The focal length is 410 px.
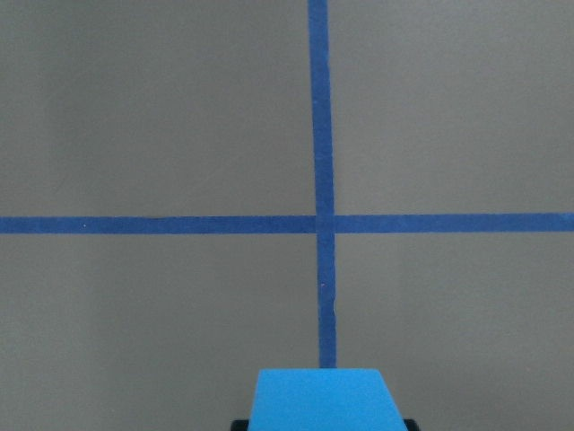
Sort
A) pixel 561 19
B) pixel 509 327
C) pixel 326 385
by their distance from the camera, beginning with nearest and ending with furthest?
pixel 326 385 < pixel 561 19 < pixel 509 327

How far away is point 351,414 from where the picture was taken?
0.450 ft

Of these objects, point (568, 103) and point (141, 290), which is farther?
point (141, 290)

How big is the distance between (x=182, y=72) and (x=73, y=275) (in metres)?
0.133

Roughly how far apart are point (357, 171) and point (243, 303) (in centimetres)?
9.7

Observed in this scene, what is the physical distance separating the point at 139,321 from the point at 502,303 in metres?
0.204

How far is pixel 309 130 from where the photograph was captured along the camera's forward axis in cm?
21.9

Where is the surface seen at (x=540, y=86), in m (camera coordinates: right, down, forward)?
(0.127, -0.064, 0.206)

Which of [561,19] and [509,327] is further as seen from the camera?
[509,327]

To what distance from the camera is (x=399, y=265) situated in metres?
0.225

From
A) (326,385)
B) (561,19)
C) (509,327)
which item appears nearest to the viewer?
(326,385)

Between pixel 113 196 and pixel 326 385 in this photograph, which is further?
pixel 113 196

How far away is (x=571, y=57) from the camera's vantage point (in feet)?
0.666

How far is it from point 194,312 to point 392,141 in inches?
5.74

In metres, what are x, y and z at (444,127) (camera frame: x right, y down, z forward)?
(0.081, -0.045, 0.213)

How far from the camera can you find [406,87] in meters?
0.211

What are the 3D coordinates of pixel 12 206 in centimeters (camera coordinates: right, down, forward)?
(-15.9, -0.4, 23.9)

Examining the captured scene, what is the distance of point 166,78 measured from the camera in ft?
0.726

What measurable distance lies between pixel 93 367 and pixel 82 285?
52mm

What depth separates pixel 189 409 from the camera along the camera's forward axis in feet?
0.811

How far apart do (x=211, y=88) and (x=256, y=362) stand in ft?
0.510

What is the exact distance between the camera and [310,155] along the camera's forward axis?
22.0 centimetres

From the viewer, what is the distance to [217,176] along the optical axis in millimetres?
226
